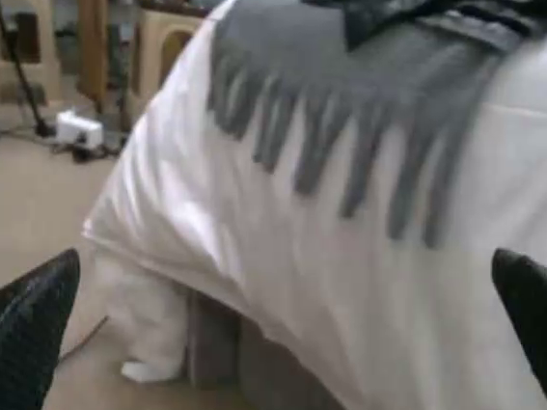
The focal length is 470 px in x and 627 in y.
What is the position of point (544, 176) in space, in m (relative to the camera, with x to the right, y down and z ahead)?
(0.186, -0.014, 0.337)

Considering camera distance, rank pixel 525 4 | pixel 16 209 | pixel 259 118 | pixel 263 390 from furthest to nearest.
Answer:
pixel 16 209
pixel 263 390
pixel 259 118
pixel 525 4

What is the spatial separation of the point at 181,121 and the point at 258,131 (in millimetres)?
176

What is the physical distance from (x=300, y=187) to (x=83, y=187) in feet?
3.961

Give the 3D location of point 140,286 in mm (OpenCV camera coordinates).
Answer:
(-238, 109, 817)

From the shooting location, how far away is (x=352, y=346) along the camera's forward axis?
46.6cm

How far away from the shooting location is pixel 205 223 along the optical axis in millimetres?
690

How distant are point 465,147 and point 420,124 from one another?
0.045 m

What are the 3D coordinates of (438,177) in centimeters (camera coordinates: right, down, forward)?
(13.3, -1.6, 39.4)

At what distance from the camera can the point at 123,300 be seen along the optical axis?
0.838m

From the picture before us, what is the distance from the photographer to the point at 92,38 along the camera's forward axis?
8.097 feet

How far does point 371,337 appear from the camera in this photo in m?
0.445

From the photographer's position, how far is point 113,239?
80.5cm

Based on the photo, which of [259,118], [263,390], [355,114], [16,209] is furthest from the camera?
[16,209]

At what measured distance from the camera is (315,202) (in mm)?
511

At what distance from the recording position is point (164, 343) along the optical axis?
84.7 centimetres

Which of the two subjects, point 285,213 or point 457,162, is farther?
point 285,213

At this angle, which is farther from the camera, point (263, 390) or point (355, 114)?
point (263, 390)

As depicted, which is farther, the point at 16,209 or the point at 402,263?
the point at 16,209

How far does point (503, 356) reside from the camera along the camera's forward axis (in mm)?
341

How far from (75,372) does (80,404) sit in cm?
7.2

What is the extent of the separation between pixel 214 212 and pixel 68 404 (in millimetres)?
380

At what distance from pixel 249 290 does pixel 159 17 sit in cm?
140.9
